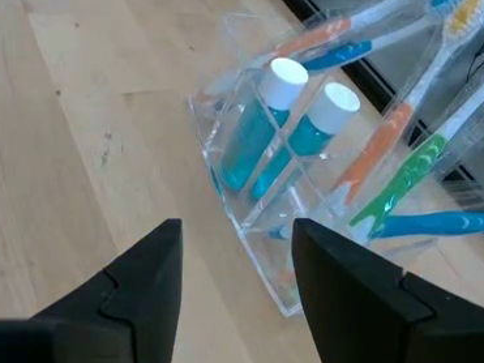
- the small blue bottle at pixel 286,76 left or right of hand: right
- wrist cam up-down from the gripper axis to the small blue bottle at pixel 286,76: up 0.020 m
- forward distance from the gripper tips along the gripper's axis to the small blue bottle at pixel 286,76: 0.130 m
